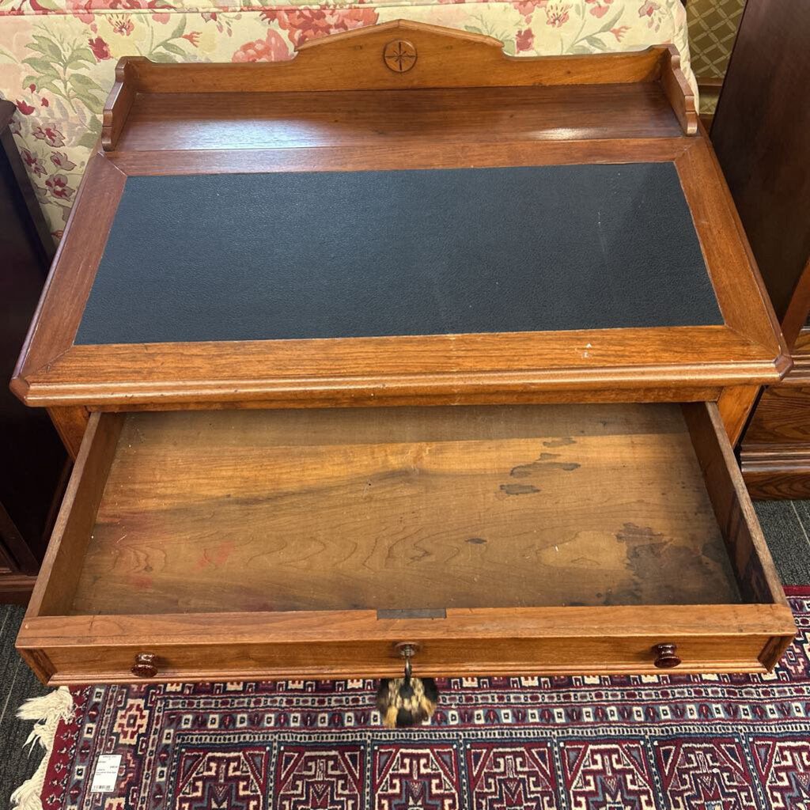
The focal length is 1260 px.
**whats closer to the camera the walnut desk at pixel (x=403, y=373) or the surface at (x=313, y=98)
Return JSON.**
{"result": "walnut desk at pixel (x=403, y=373)"}

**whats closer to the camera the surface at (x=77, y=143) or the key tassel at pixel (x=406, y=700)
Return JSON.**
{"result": "key tassel at pixel (x=406, y=700)"}

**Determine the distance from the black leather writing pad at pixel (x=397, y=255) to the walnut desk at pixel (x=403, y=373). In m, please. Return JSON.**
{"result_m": 0.16}

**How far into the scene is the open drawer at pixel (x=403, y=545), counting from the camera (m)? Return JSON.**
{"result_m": 1.30}

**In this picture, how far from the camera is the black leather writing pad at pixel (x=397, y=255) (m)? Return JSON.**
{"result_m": 1.34}

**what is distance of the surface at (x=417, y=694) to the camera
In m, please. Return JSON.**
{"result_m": 1.24}

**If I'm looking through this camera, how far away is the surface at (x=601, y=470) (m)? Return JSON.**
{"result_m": 1.35}

